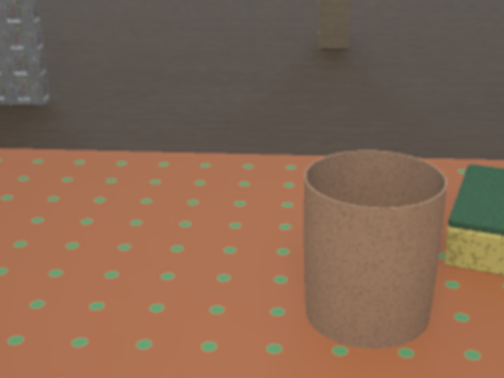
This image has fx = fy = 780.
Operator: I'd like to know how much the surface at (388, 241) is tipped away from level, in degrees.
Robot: 89
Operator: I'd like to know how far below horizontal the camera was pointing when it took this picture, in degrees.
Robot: 25
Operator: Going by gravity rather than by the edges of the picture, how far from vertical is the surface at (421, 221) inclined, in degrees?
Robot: 0
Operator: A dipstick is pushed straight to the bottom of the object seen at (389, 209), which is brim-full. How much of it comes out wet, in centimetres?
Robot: 8.1
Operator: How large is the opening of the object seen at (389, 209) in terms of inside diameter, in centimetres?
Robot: 7.7
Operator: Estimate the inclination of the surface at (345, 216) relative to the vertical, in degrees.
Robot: 0
